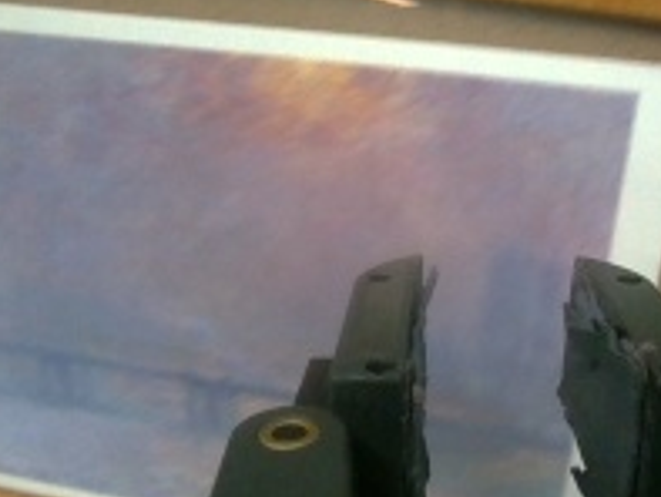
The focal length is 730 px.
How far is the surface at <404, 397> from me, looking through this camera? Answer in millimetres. 73 mm
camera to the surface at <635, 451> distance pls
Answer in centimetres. 7.3 cm
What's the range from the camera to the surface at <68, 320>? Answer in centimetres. 19.9 cm
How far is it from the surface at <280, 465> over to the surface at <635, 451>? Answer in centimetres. 3.8 cm
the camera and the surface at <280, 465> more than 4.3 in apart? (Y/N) N
